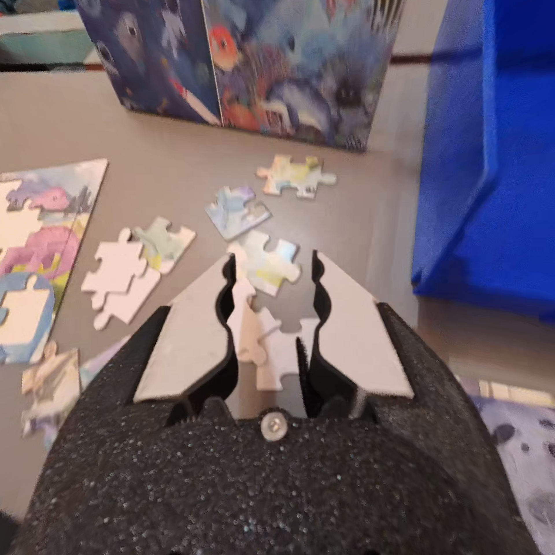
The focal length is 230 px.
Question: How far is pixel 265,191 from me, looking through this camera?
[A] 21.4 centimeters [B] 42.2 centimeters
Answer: A

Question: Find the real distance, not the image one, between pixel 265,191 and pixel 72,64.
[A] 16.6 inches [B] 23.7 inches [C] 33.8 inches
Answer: A

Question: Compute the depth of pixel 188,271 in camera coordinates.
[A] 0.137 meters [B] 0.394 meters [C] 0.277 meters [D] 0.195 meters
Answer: D

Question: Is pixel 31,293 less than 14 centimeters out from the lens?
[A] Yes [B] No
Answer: B

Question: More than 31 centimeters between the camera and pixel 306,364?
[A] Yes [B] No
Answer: B

